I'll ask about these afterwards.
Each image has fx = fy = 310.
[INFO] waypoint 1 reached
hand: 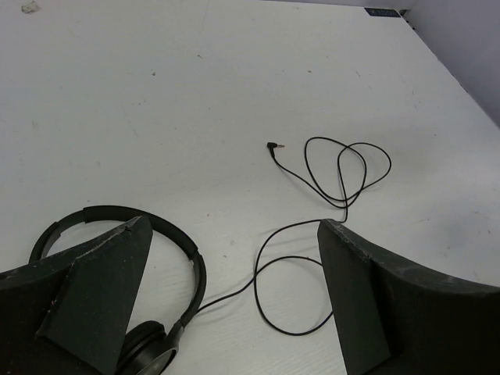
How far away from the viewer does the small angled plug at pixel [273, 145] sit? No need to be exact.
46 cm
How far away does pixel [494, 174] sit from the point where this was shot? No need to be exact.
57 cm
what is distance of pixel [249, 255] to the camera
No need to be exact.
37 cm
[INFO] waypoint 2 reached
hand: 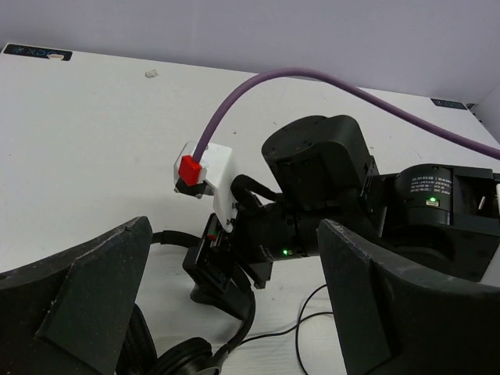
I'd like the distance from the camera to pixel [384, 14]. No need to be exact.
63 cm
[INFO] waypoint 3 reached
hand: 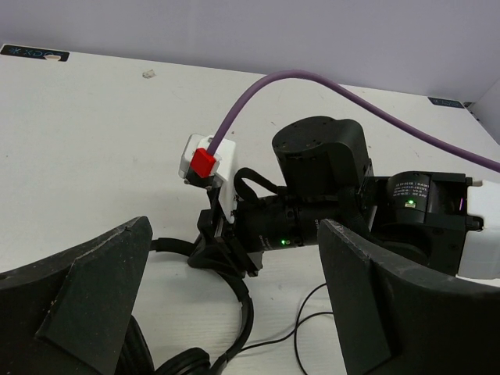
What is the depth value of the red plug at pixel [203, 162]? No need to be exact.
25 cm
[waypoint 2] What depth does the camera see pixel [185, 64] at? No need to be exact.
67 cm
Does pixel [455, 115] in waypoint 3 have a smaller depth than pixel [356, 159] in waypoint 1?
no
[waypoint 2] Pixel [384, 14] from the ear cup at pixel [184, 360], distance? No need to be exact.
72 cm
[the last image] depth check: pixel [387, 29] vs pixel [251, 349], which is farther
pixel [387, 29]
